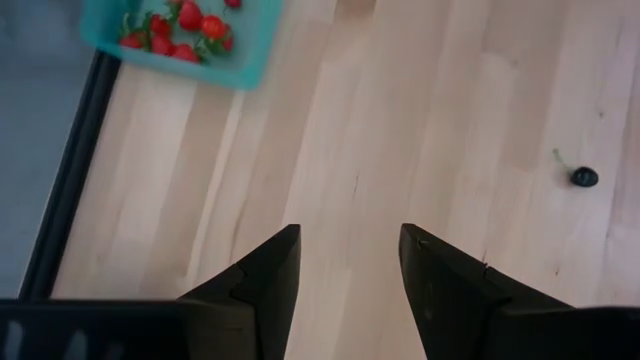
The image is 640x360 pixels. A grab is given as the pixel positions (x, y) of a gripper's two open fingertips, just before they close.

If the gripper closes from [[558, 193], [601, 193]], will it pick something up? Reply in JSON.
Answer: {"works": false, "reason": "slips"}

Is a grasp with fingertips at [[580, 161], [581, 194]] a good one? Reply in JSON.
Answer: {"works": true}

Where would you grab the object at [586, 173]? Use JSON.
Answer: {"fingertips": [[575, 159], [582, 196]]}

